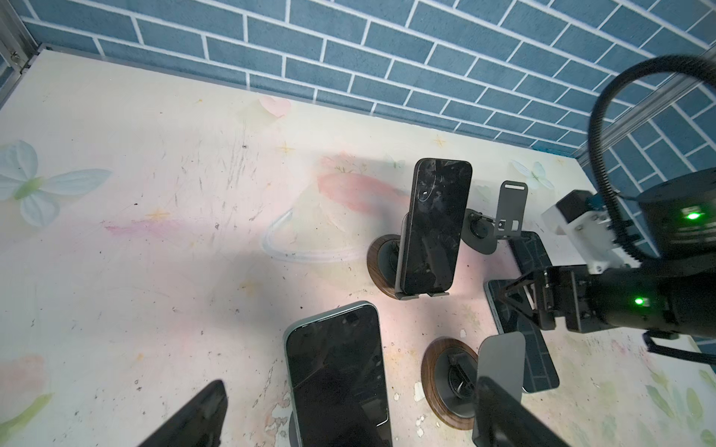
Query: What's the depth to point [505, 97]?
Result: 553 millimetres
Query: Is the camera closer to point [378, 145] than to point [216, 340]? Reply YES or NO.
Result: NO
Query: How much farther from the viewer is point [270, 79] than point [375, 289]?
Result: 125 millimetres
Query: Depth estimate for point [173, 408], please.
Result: 229 millimetres
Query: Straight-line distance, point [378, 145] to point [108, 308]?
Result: 439 millimetres
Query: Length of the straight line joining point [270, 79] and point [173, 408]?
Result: 487 millimetres
